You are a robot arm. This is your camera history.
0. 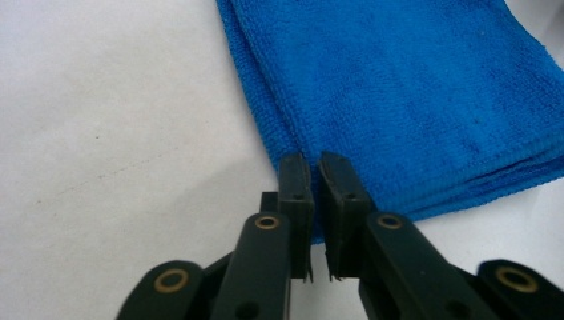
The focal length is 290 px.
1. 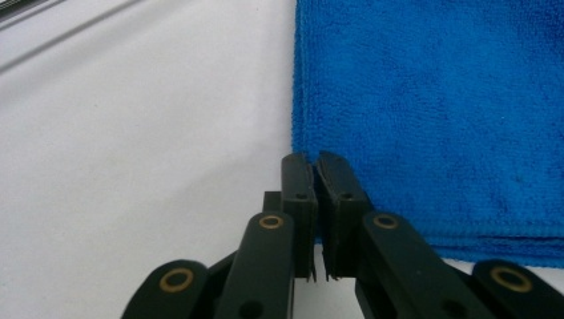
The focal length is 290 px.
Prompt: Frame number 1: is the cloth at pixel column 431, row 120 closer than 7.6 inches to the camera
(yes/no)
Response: Yes.

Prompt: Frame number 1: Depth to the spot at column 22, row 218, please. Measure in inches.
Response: That's 4.2 inches.

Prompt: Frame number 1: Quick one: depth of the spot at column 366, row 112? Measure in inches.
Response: Depth: 4.8 inches.

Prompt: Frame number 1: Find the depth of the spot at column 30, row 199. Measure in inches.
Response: It's roughly 4.3 inches from the lens.

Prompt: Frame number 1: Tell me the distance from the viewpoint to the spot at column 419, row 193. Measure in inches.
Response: Roughly 4.3 inches from the viewpoint.

